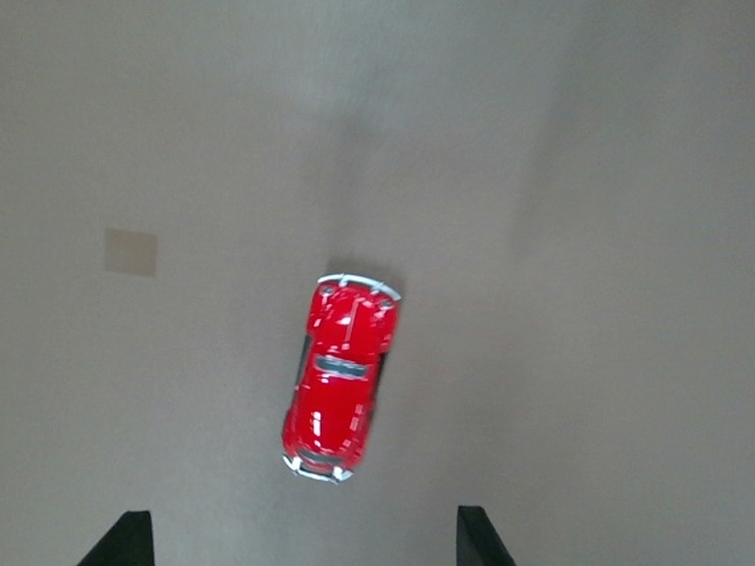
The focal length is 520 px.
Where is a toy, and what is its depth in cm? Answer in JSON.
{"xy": [339, 379], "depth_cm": 25.9}
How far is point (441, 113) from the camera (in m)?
0.257
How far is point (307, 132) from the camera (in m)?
0.263
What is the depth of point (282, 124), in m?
0.263
